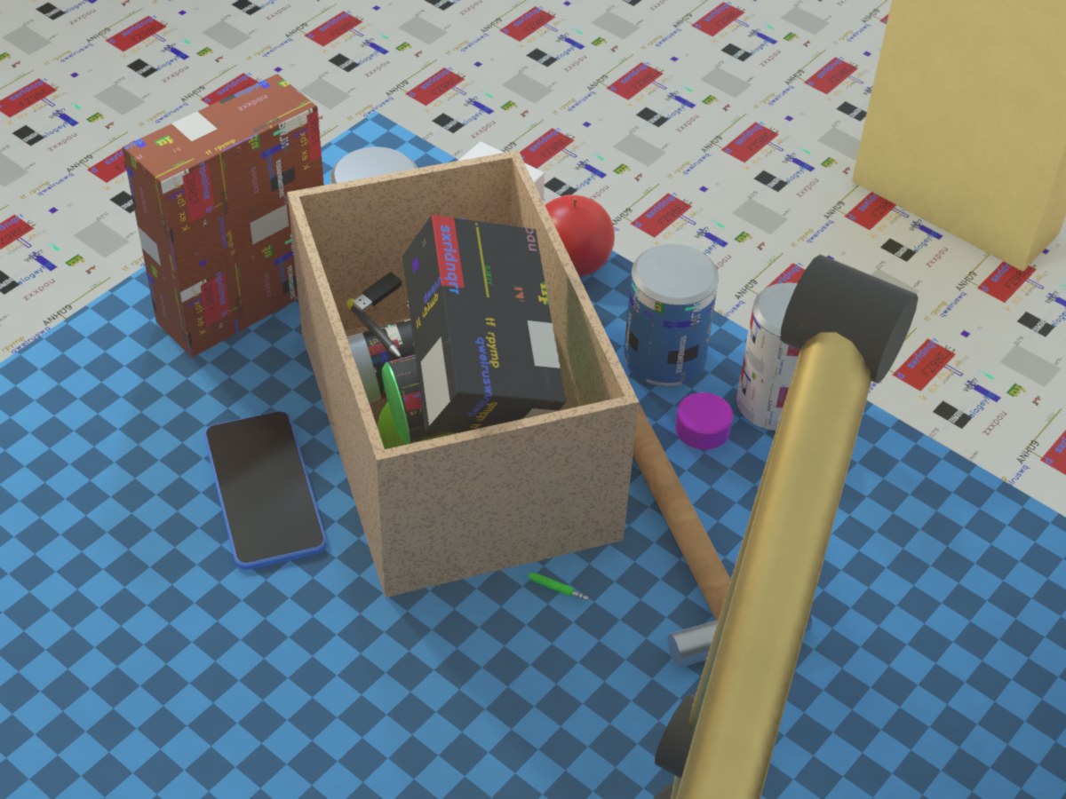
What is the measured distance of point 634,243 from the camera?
288.1 centimetres

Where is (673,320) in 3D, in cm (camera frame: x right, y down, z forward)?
(11.9, -6.6, 142.9)

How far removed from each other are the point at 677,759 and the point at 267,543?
423 millimetres

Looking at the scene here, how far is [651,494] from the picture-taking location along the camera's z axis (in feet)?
4.639

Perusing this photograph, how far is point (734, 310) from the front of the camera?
278.1 centimetres

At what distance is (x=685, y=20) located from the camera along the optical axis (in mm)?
3311

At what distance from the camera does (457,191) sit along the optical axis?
144.4cm

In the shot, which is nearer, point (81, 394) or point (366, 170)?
point (81, 394)

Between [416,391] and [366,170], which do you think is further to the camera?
[366,170]

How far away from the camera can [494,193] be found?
4.788 feet

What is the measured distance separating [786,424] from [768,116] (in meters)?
2.318

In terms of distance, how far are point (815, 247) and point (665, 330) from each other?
1509mm

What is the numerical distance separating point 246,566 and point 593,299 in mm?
425

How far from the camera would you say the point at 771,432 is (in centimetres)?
146.3

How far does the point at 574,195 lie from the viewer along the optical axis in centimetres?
156.1

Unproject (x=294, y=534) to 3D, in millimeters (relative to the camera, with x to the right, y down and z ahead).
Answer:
(-192, 109, 1364)

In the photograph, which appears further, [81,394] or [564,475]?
[81,394]
